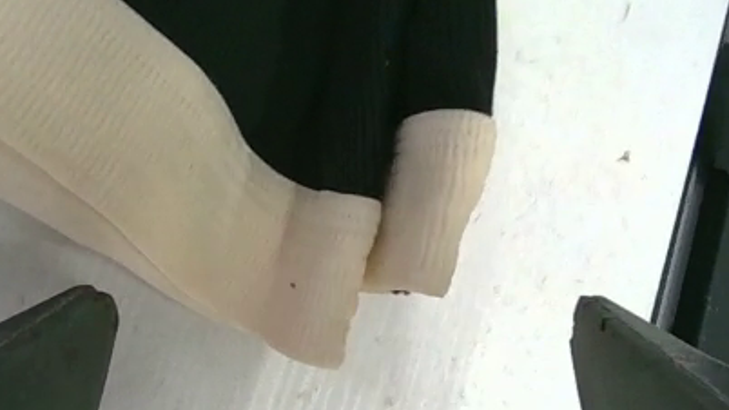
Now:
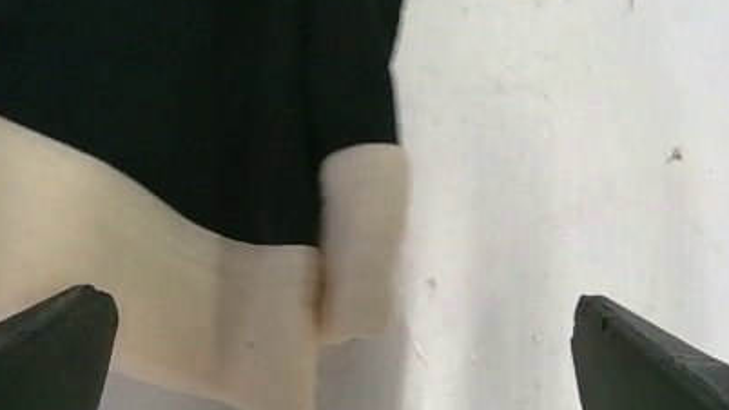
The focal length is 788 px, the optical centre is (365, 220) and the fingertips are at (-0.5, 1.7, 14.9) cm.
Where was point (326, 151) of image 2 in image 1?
[416, 109]
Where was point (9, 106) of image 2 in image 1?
out of view
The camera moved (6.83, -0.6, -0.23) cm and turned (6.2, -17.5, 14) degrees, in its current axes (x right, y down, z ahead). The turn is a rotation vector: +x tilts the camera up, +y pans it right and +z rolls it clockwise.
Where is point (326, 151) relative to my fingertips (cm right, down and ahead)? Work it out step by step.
Same point in image 1: (416, 109)
Lens distortion: small
With the camera's turn undone = (416, 109) rotated by (-6.2, 17.5, -14) degrees = (646, 150)
Shift in x = 646 − 326 = 320 px
Pixels from centre = 646 − 365 = 281 px
Depth = (focal length × move right − pixels from centre × move ahead) / shift = (788 × 6.83 − 281 × (-0.23)) / 320 = (5382.04 − (-64.63)) / 320 = 5446.67 / 320 = 17.0 cm
Right of the camera = (x − centre x) × depth / focal length = (326 − 365) × 17.0 / 788 = -0.8 cm
Down from the camera = (y − centre y) × depth / focal length = (151 − 220) × 17.0 / 788 = -1.5 cm
From the fingertips = (right, down, depth) − fingertips = (-0.8, -1.5, 17.0) − (-0.5, 1.7, 14.9) = (-0.3, -3.2, 2.1) cm
Is that point where the fingertips would close? no
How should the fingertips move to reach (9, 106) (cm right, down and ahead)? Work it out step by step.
Same point in image 1: out of view, so can't triangulate
Depth ≈ 17.3 cm
Right of the camera = (x − centre x) × depth / focal length = (9 − 365) × 17.3 / 788 = -7.8 cm
Down from the camera = (y − centre y) × depth / focal length = (106 − 220) × 17.3 / 788 = -2.5 cm
From the fingertips = (right, down, depth) − fingertips = (-7.8, -2.5, 17.3) − (-0.5, 1.7, 14.9) = (-7.3, -4.2, 2.4) cm
Is that point where the fingertips would close? no
